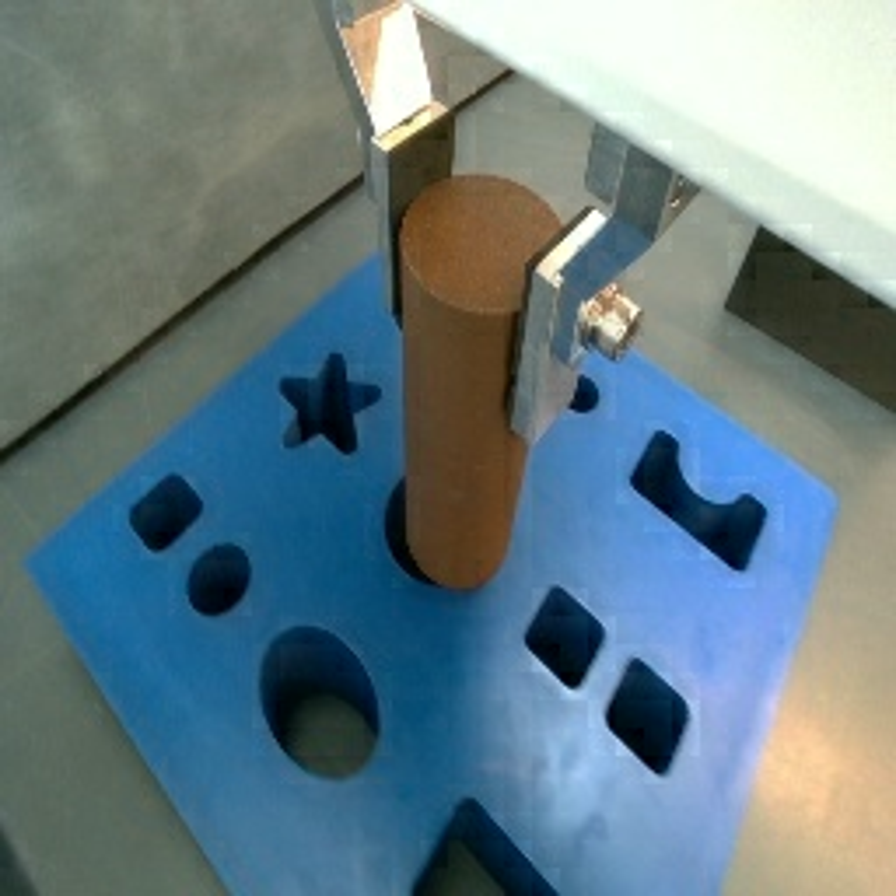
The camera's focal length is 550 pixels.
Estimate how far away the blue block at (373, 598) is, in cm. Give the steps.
Physical size ≈ 25.2 cm
Edge pixels: (85, 508), (769, 723)
Apparent size = √((769 - 85)² + (723 - 508)²) = 717 px
Distance = focal length × physical size / apparent size = 550 × 25.2 / 717 = 19.3 cm
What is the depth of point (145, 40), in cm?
31.3
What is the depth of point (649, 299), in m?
0.361
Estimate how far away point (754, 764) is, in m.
0.174
